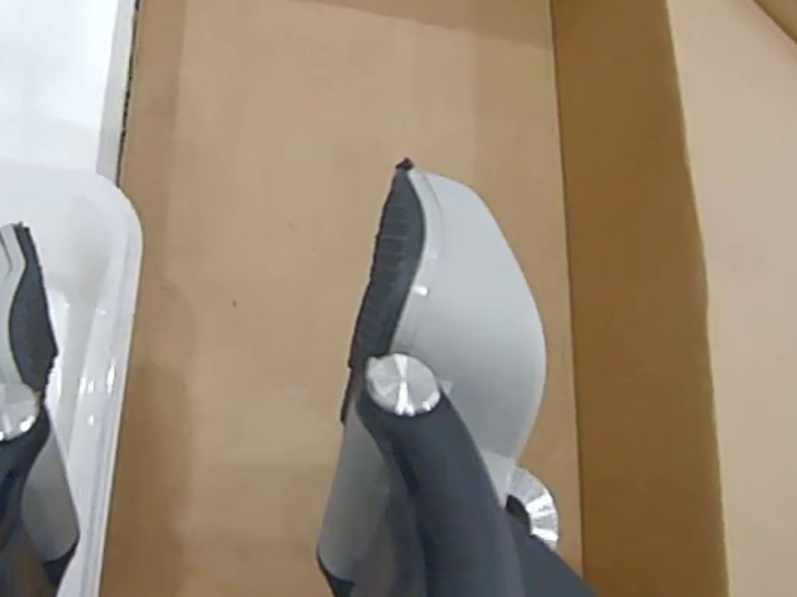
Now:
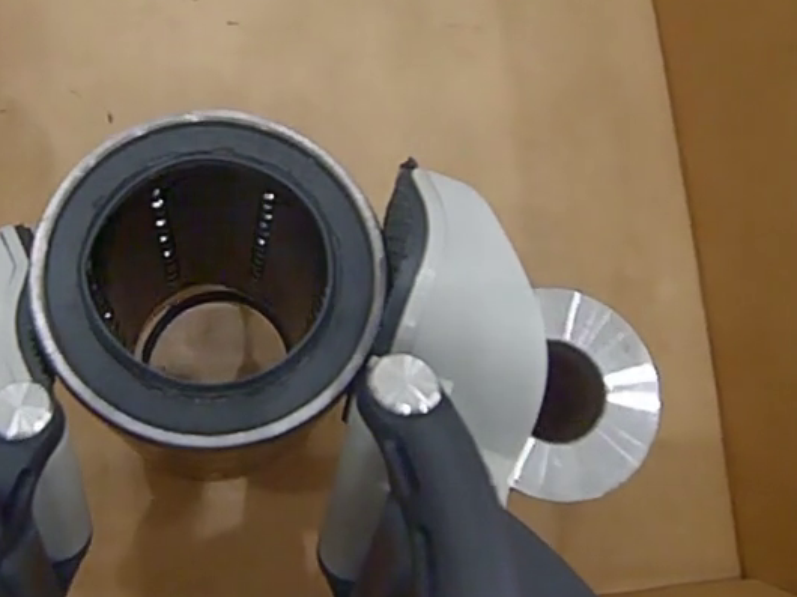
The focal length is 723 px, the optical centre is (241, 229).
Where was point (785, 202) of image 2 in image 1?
[630, 417]
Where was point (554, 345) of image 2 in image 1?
[505, 493]
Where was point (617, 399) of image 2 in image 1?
[535, 527]
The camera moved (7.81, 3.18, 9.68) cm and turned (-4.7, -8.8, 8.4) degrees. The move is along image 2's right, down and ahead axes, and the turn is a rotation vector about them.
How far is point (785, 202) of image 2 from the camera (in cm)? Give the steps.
Same point in image 1: (630, 417)
Lens distortion: too large to triangulate
Depth by eye ≈ 15.8 cm
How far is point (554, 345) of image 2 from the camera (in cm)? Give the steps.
Same point in image 1: (505, 493)
Lens distortion: small
Corrected for the turn = (505, 493) rotated by (4.7, 8.8, -8.4) degrees = (665, 393)
Disparity in x = 665 − 554 = 111 px
Pixels from centre = 665 − 241 = 424 px
Depth = (focal length × move right − pixels from centre × move ahead) ÷ disparity = (723 × 7.81 − 424 × 9.68) ÷ 111 = (5646.63 − 4104.32) ÷ 111 = 1542.31 ÷ 111 = 13.9 cm
